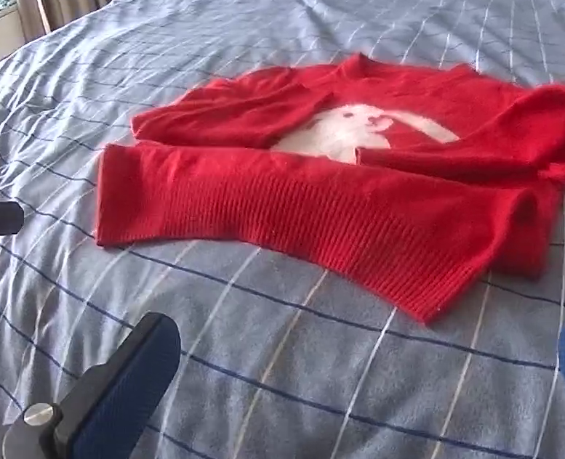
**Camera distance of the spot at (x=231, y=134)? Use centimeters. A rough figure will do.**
Looks like 40 cm.

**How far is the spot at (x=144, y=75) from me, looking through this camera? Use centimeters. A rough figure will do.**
Around 61 cm.

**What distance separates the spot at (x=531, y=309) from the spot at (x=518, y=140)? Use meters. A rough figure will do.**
roughly 0.16 m

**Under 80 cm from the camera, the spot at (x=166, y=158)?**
Yes.

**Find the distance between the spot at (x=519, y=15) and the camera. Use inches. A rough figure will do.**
It's about 26 in away.

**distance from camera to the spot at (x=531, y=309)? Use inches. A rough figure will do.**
It's 9 in away.

